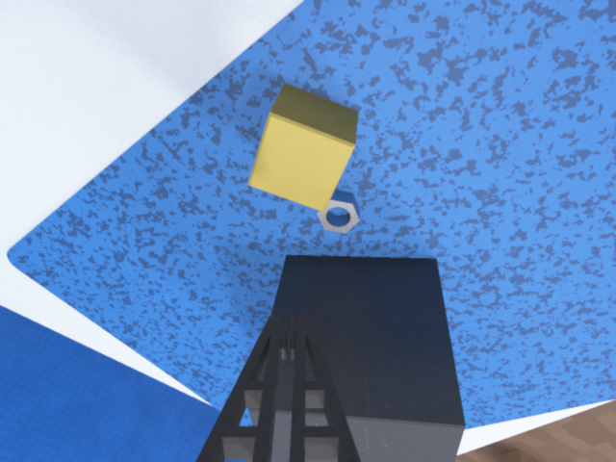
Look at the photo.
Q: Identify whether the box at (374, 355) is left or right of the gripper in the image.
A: In this image, the box at (374, 355) sits on the gripper's right.
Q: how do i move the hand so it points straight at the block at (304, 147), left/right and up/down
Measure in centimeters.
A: You point straight at the block at (304, 147) after moving 0.4 centimetres to the right and 3.9 centimetres up.
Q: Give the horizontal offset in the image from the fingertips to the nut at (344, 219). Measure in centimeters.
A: The left/right displacement of the nut at (344, 219) relative to the tool tip is 2.4 centimetres to the right.
